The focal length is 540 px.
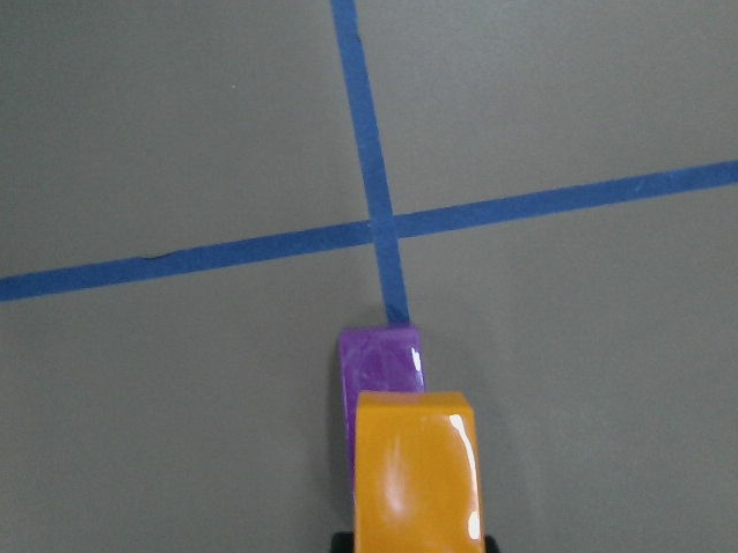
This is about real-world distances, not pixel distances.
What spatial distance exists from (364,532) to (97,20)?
220 millimetres

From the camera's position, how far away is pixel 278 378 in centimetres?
22.6

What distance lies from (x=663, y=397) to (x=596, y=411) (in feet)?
0.10

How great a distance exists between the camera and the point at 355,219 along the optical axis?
22.4 centimetres

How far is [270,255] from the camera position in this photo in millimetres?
224

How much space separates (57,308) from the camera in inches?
8.80

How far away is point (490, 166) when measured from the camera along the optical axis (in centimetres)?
22.5

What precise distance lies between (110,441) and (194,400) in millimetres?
39

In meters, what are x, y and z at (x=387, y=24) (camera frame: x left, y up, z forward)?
(-0.008, 0.105, 0.222)

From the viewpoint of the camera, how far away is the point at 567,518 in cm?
22.9

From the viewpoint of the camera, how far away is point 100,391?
8.86 inches

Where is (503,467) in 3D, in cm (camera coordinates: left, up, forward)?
(-5.7, -8.2, 22.8)

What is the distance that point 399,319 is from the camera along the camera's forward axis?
0.23m

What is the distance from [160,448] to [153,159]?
121 millimetres

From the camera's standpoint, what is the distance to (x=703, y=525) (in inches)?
9.04

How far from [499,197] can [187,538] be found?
0.20 meters

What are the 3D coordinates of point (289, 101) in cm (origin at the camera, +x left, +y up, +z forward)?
(3.3, 7.3, 22.2)

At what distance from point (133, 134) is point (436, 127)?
0.13 meters
